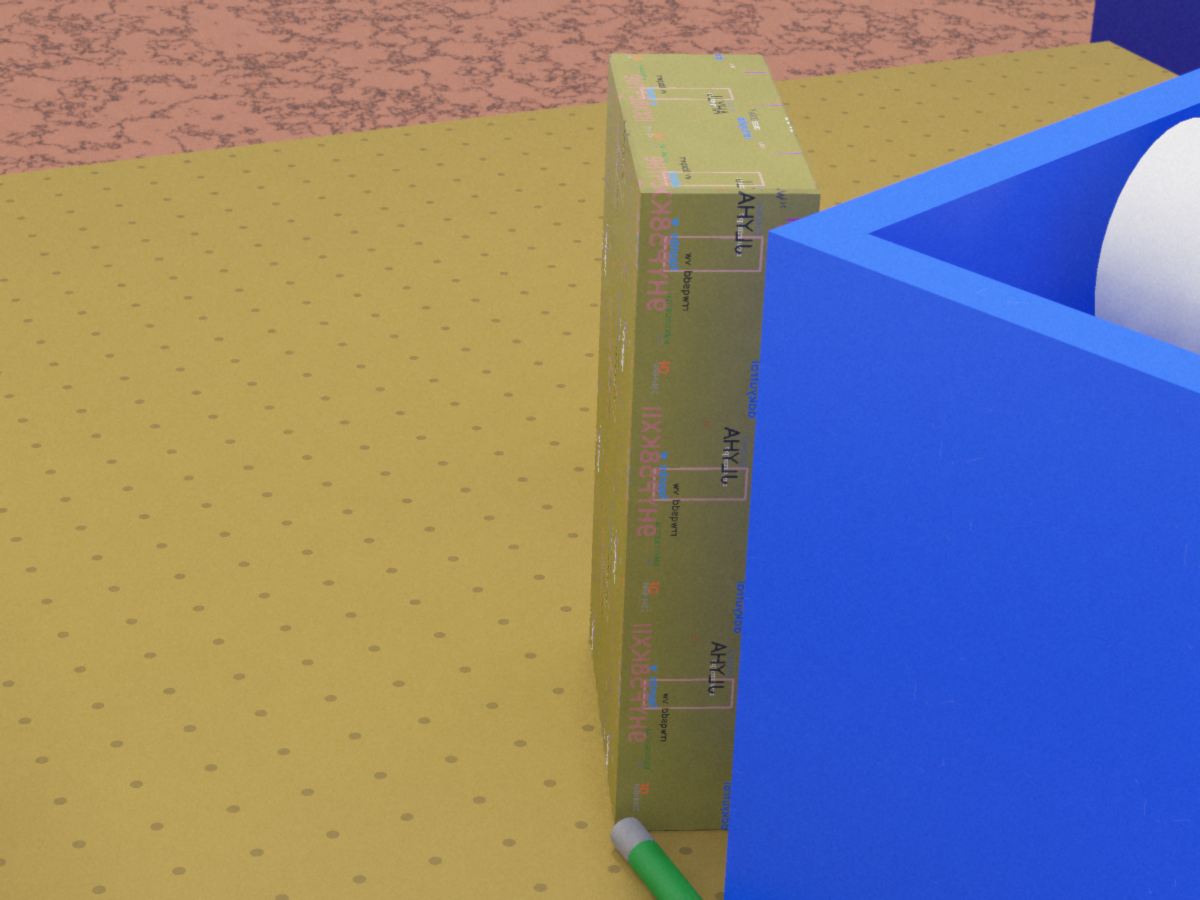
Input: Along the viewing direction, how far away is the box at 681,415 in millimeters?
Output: roughly 536 millimetres
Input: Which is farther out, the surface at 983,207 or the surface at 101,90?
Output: the surface at 101,90
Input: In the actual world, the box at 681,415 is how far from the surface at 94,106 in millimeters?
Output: roughly 3270 millimetres
